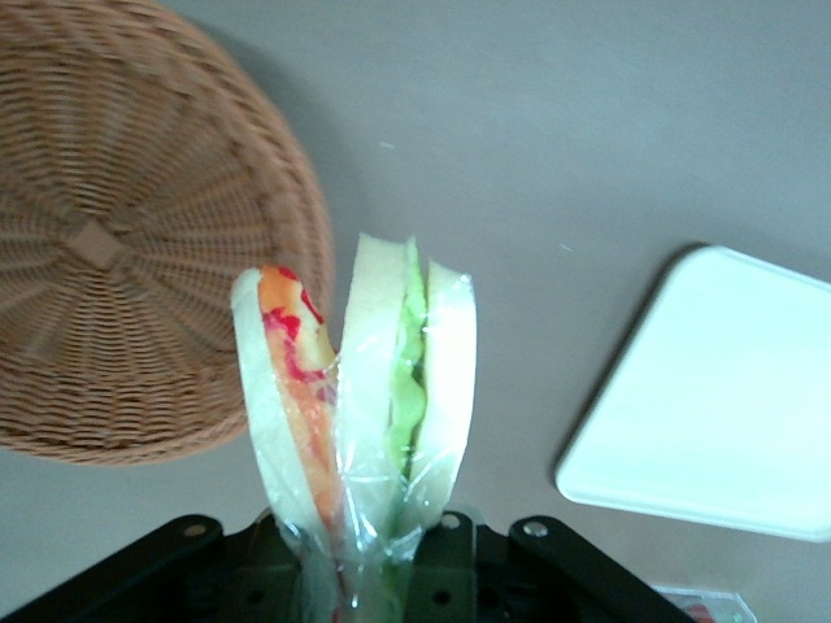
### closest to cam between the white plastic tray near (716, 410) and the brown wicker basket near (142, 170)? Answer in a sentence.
Of the brown wicker basket near (142, 170) and the white plastic tray near (716, 410), the one nearer the lens is the brown wicker basket.

